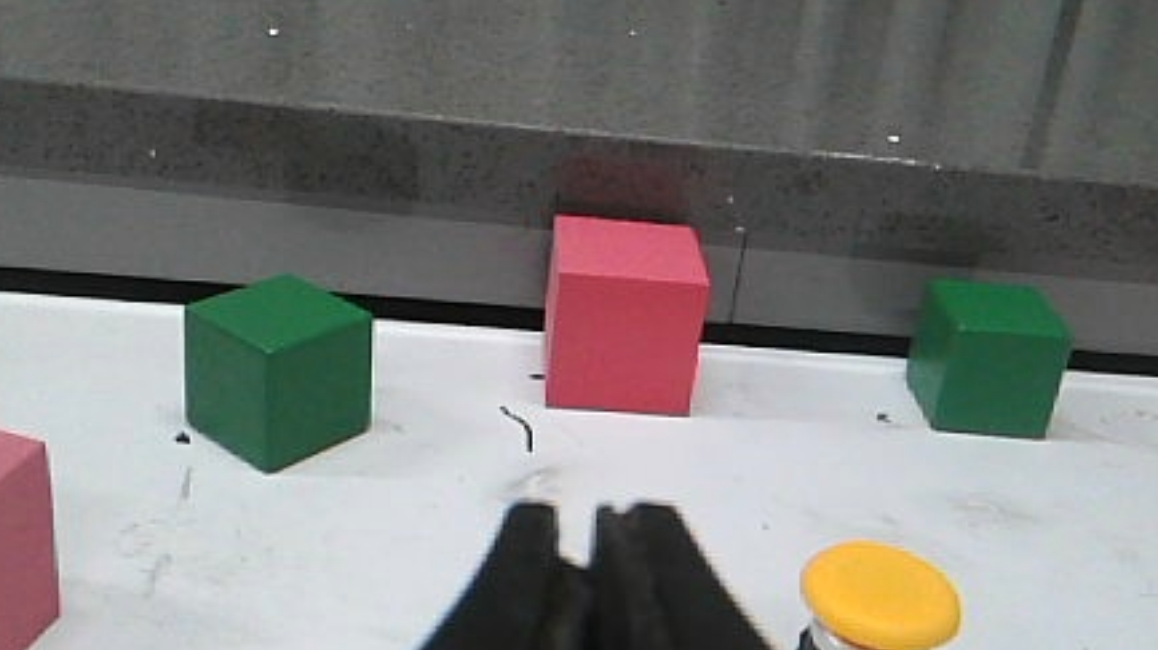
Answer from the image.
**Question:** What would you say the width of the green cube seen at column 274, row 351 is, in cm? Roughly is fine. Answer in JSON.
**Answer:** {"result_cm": 6}

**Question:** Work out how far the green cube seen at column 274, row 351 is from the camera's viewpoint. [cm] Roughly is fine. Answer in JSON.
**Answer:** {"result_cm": 44}

